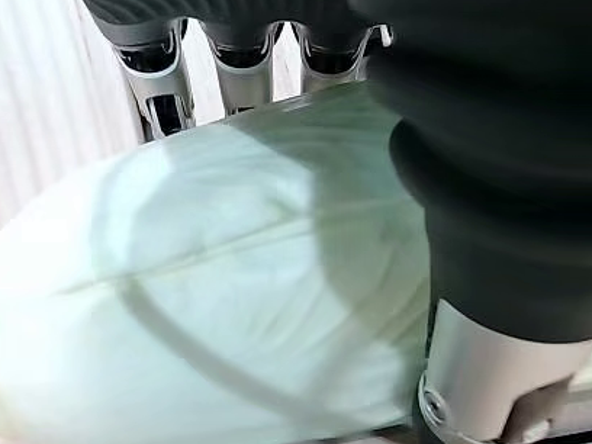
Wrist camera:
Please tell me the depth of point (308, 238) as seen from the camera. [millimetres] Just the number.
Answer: 113
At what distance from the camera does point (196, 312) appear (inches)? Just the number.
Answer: 4.6
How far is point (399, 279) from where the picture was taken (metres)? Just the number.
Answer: 0.111
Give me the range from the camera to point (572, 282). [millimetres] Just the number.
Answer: 68
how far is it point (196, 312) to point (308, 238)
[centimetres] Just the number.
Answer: 3.5
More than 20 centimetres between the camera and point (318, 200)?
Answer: No.
